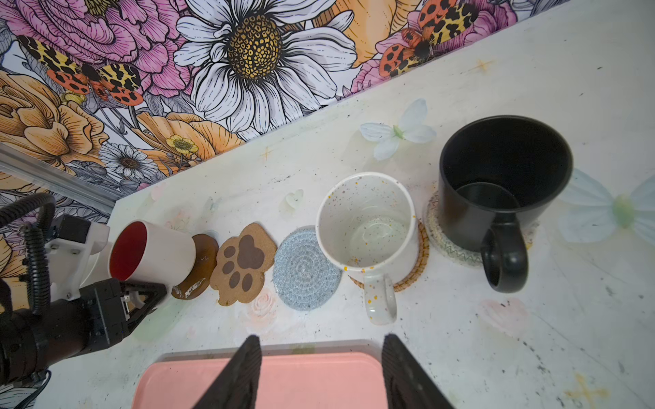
- Need the left-right offset of the black cup at column 506, row 166 wrt the fingertips. In cm, please.
- right by 17.9cm
- Need the left-right offset of the speckled cup at column 367, row 237 wrt the fingertips. In cm, please.
- right by 6.0cm
- Need the left-right offset of the pale woven coaster at column 449, row 249 wrt the fingertips. In cm, please.
- right by 14.3cm
- Need the left-right offset of the tan woven coaster at column 408, row 283 wrt the fingertips. In cm, please.
- right by 10.0cm
- Looking down the gripper's axis, how far ahead of the tips is the black cup at column 506, row 166? In cm, please.
- 15.1cm
- Given the wrist camera frame, should the end effector be moved up or down to point directly at the black cup at column 506, row 166?
- up
